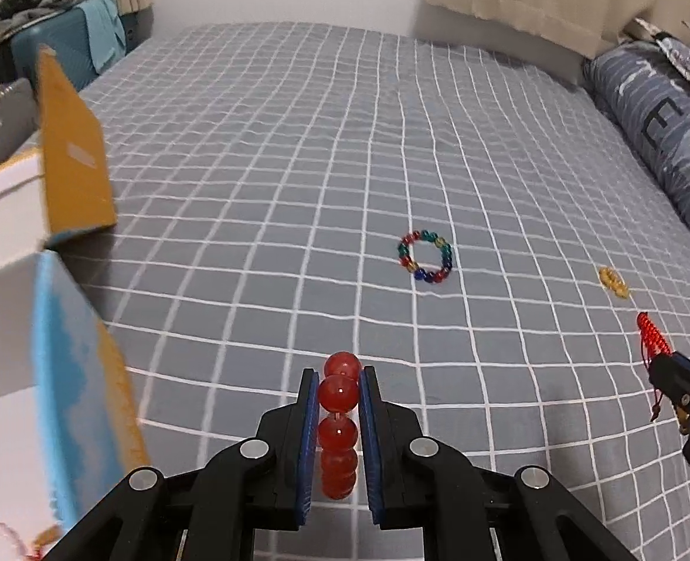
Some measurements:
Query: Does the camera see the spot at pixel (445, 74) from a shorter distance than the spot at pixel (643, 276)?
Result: no
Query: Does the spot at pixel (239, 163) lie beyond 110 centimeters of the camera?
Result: no
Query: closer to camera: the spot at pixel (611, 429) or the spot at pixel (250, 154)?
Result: the spot at pixel (611, 429)
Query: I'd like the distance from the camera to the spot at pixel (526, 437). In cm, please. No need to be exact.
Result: 23 centimeters
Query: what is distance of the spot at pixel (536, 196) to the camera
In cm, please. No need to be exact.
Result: 49 centimeters
